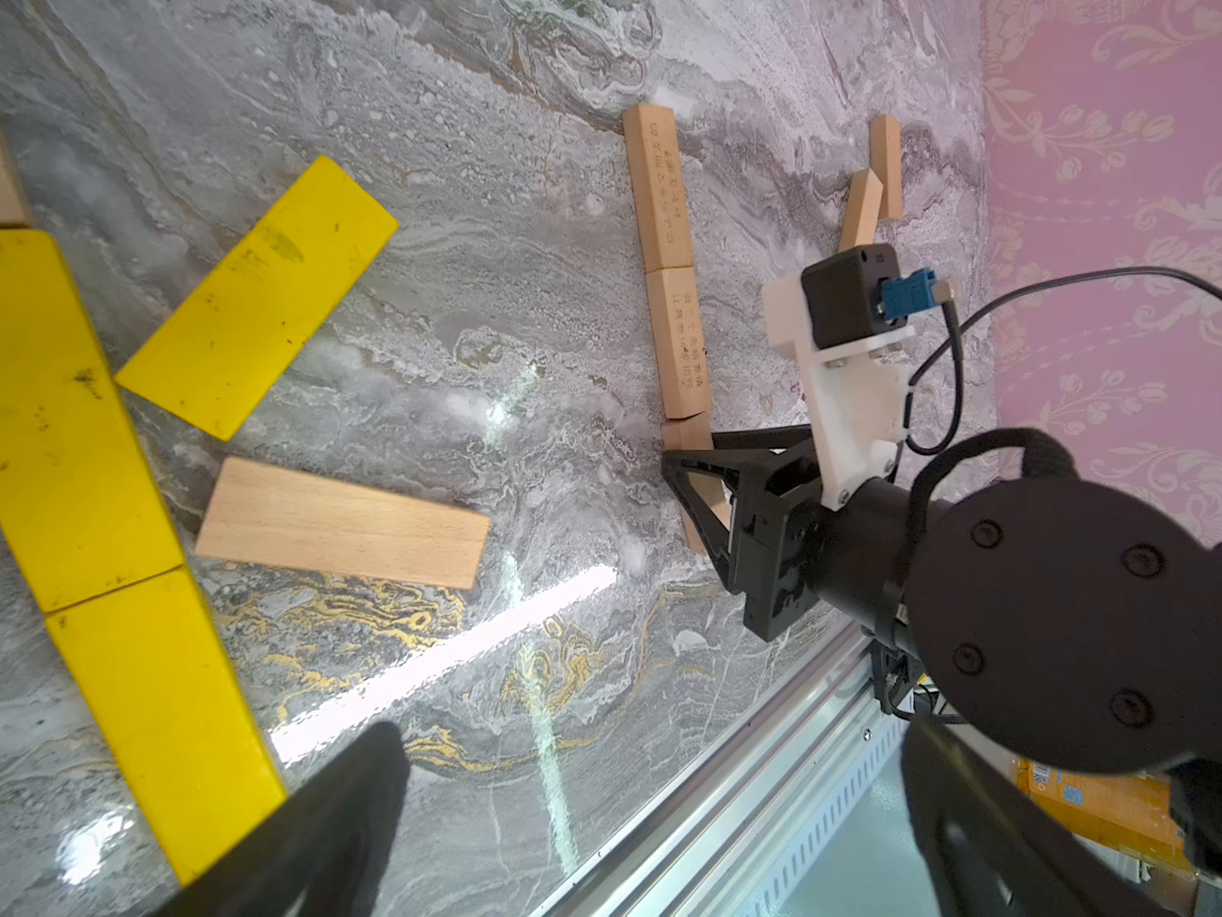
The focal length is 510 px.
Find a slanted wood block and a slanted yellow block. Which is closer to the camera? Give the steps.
Slanted wood block: pixel (668, 284), depth ≈ 27.2 cm
Slanted yellow block: pixel (230, 338), depth ≈ 15.7 cm
Comparison: 15.7 < 27.2
Closer to the camera: slanted yellow block
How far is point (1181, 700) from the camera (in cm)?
10.4
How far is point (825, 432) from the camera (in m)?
0.20
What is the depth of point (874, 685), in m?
0.46
